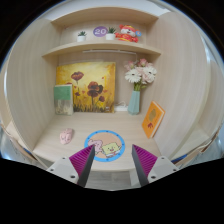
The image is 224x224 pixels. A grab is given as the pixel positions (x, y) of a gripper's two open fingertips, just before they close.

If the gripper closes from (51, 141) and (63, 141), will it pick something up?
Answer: No

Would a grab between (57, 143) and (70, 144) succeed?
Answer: No

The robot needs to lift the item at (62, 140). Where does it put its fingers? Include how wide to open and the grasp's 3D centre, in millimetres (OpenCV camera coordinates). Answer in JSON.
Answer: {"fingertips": [[59, 138], [72, 138]], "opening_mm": 84, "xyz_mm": [-267, 153, 438]}

